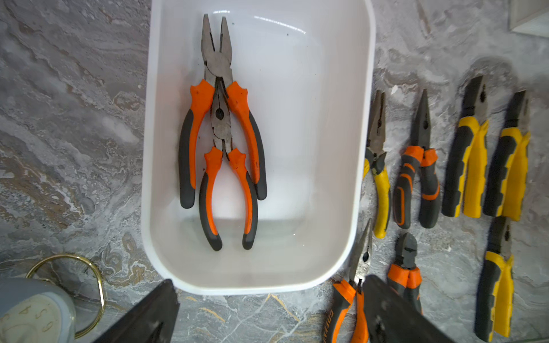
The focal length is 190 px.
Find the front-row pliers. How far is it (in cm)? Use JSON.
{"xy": [420, 157], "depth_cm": 22.9}
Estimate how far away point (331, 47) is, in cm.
19.6
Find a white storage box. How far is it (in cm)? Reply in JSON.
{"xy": [302, 65], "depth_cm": 20.7}
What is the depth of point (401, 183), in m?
0.233
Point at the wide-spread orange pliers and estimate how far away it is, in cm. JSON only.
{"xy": [218, 94], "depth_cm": 18.2}
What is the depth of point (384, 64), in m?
0.230
